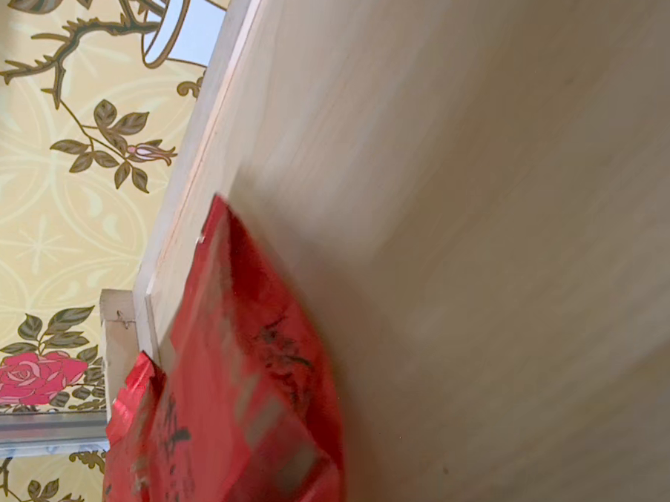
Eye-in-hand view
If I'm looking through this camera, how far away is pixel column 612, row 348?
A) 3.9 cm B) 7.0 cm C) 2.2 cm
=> B
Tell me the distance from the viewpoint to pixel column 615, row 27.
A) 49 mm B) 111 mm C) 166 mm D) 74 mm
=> D
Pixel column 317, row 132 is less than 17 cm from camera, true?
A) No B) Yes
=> B
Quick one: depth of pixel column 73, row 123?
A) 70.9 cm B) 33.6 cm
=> B
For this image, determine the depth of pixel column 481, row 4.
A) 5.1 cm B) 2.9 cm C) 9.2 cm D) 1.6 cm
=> C
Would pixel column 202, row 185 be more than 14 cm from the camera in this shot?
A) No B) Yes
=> B
